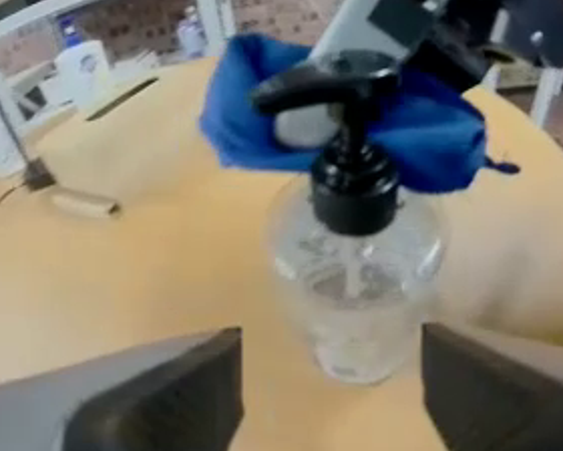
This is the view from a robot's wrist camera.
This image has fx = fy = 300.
Q: Does the surface at (286, 15) appear closer to the camera than the soap dispenser at (358, 264) in this picture?
A: No
Q: Does the surface at (157, 323) appear closer to the camera than the surface at (230, 23) in this picture?
A: Yes
Q: Does the surface at (83, 274) appear closer to the camera than the surface at (198, 101) in this picture?
A: Yes
Q: Does the surface at (537, 113) appear closer to the camera than the surface at (409, 19) in this picture?
A: No
Q: Roughly how far is the soap dispenser at (358, 264) from the surface at (157, 323) in the actual scene?
A: Between the soap dispenser at (358, 264) and the surface at (157, 323), the distance is 18.4 centimeters.
Q: Give me the direct distance from the surface at (198, 101) to the surface at (83, 274).
A: From the surface at (198, 101) to the surface at (83, 274) it is 27.0 centimeters.
Q: How long would a straight line from the surface at (409, 19) to the surface at (537, 113) be?
A: The straight-line distance between the surface at (409, 19) and the surface at (537, 113) is 186.9 centimeters.
